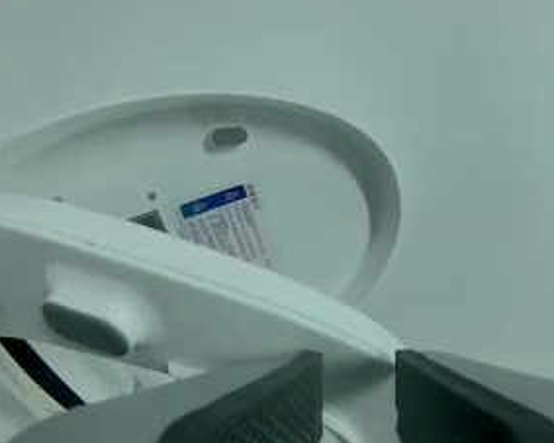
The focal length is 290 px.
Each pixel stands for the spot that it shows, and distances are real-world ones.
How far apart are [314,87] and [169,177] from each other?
0.644ft

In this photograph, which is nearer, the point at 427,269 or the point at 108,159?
the point at 108,159

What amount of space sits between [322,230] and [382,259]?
0.331 ft

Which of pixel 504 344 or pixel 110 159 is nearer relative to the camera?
pixel 110 159

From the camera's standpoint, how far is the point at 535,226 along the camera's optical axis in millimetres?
437

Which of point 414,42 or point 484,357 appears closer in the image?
point 414,42

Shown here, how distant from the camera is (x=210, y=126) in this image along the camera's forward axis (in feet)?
1.017

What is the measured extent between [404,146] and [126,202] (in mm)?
356

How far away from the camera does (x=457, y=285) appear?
47.8 centimetres

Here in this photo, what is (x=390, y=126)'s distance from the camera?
0.366 metres

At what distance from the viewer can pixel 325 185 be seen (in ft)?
1.206

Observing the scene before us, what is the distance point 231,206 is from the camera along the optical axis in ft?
1.160

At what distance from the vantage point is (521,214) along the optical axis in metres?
0.425

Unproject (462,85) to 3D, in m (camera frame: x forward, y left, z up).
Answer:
(0.341, -0.257, 0.199)

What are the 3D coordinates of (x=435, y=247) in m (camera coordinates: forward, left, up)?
(0.443, -0.261, -0.047)

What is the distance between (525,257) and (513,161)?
22.7 cm

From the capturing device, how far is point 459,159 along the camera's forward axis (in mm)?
385

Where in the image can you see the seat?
(120, 267)
